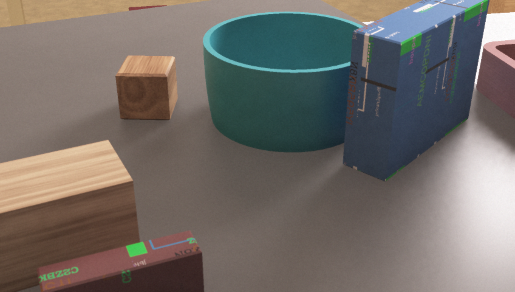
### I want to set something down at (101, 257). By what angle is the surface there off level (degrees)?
0 degrees.

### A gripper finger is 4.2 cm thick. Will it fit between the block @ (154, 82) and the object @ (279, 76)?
No.

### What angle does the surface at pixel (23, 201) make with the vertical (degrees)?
90 degrees.

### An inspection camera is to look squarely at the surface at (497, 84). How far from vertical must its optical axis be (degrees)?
90 degrees.

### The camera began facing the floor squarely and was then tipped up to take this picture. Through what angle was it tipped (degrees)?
61 degrees.

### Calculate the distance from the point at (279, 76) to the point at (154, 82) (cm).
8.7 cm.

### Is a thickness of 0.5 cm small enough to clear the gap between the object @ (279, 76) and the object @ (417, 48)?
Yes.

